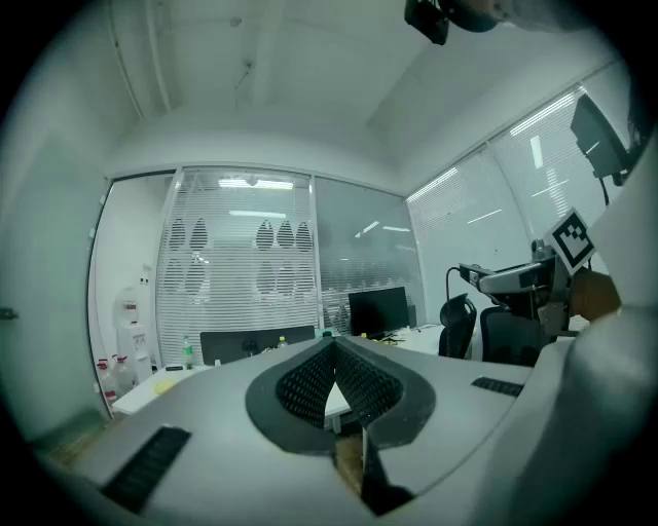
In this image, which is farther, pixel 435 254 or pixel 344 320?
pixel 435 254

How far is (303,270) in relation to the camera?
47.65 inches

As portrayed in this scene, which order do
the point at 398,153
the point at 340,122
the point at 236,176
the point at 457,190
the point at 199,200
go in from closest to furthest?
1. the point at 199,200
2. the point at 236,176
3. the point at 457,190
4. the point at 340,122
5. the point at 398,153

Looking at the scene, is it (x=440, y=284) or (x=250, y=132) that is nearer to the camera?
(x=250, y=132)

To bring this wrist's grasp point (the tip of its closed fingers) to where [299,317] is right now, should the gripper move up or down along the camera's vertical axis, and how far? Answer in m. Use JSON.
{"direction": "down", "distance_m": 0.365}

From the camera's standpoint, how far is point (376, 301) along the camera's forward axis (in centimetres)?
119.0

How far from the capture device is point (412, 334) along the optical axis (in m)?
1.285

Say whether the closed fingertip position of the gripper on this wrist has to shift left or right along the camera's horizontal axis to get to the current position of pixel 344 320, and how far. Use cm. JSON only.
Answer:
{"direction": "right", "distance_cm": 11.7}

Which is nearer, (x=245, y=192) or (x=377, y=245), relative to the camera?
(x=245, y=192)

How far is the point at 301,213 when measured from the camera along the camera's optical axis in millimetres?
1284

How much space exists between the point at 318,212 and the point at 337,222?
0.656 ft

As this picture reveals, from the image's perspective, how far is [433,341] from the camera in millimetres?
1013

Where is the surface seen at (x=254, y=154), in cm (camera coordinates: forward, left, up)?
(115.2, 67.9, 97.5)

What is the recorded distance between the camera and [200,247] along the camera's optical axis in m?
0.940

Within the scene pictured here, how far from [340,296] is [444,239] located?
1.272 meters

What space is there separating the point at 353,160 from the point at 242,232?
4.731ft

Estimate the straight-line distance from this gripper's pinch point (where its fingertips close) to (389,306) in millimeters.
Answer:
1266

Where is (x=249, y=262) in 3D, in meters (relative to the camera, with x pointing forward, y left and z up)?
(1.068, 0.593, 0.001)

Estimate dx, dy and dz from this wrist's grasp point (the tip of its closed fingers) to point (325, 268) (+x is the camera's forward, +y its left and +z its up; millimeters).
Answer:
(1153, 45, 4)

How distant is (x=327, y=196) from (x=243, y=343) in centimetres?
136.0

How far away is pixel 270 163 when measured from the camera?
119.7 centimetres

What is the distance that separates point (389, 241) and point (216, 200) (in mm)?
1651

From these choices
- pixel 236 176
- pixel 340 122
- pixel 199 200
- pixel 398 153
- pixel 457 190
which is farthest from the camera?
pixel 398 153

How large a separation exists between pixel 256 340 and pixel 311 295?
511mm

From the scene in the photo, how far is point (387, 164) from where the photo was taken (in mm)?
1850

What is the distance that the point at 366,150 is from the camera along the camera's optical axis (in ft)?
5.732

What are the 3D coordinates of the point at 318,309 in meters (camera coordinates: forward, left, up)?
(1.163, 0.091, -0.364)
